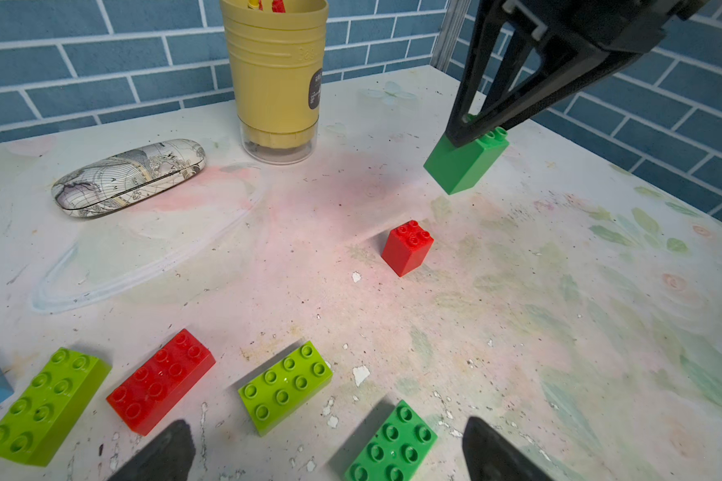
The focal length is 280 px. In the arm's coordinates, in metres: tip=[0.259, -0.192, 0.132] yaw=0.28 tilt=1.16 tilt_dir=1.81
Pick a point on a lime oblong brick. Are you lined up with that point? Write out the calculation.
Lime oblong brick: pixel (275, 393)
Going straight down, the gripper lands at: (307, 464)
Gap right in the picture ≈ -0.026 m
Gap up in the picture ≈ 0.038 m
Picture right, in the arm's axes = (cos(yaw), sin(yaw)) = (cos(0.28), sin(0.28)) = (0.961, 0.276)
Picture up, in the arm's axes = (-sin(yaw), cos(yaw)) = (-0.276, 0.961)
Move = gap right × picture right + gap up × picture up = -0.026 × (0.961, 0.276) + 0.038 × (-0.276, 0.961) = (-0.035, 0.029) m
Goal = tip + move = (0.259, -0.192) + (-0.035, 0.029) = (0.224, -0.163) m
Length of the move = √((-0.035)² + 0.029²) = 0.045 m
Lined up (within 0.02 m)? 0.045 ≥ 0.02, so no
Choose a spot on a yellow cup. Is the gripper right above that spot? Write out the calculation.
Yellow cup: pixel (275, 43)
Going straight down, the gripper lands at: (307, 464)
Gap right in the picture ≈ -0.054 m
Gap up in the picture ≈ 0.317 m
Picture right, in the arm's axes = (cos(yaw), sin(yaw)) = (cos(0.28), sin(0.28)) = (0.961, 0.276)
Picture up, in the arm's axes = (-sin(yaw), cos(yaw)) = (-0.276, 0.961)
Move = gap right × picture right + gap up × picture up = -0.054 × (0.961, 0.276) + 0.317 × (-0.276, 0.961) = (-0.139, 0.290) m
Goal = tip + move = (0.259, -0.192) + (-0.139, 0.290) = (0.120, 0.098) m
Length of the move = √((-0.139)² + 0.290²) = 0.322 m
Lined up (within 0.02 m)? 0.322 ≥ 0.02, so no
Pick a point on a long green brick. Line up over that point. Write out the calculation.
Long green brick: pixel (28, 436)
Going straight down, the gripper lands at: (307, 464)
Gap right in the picture ≈ -0.177 m
Gap up in the picture ≈ 0.009 m
Picture right, in the arm's axes = (cos(yaw), sin(yaw)) = (cos(0.28), sin(0.28)) = (0.961, 0.276)
Picture up, in the arm's axes = (-sin(yaw), cos(yaw)) = (-0.276, 0.961)
Move = gap right × picture right + gap up × picture up = -0.177 × (0.961, 0.276) + 0.009 × (-0.276, 0.961) = (-0.173, -0.040) m
Goal = tip + move = (0.259, -0.192) + (-0.173, -0.040) = (0.086, -0.232) m
Length of the move = √((-0.173)² + (-0.040)²) = 0.178 m
Lined up before the move (within 0.02 m)? 0.178 ≥ 0.02, so no
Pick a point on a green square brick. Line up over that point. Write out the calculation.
Green square brick: pixel (456, 167)
Going straight down, the gripper lands at: (307, 464)
Gap right in the picture ≈ 0.092 m
Gap up in the picture ≈ 0.153 m
Picture right, in the arm's axes = (cos(yaw), sin(yaw)) = (cos(0.28), sin(0.28)) = (0.961, 0.276)
Picture up, in the arm's axes = (-sin(yaw), cos(yaw)) = (-0.276, 0.961)
Move = gap right × picture right + gap up × picture up = 0.092 × (0.961, 0.276) + 0.153 × (-0.276, 0.961) = (0.046, 0.172) m
Goal = tip + move = (0.259, -0.192) + (0.046, 0.172) = (0.305, -0.020) m
Length of the move = √(0.046² + 0.172²) = 0.178 m
Lined up before the move (within 0.02 m)? 0.178 ≥ 0.02, so no
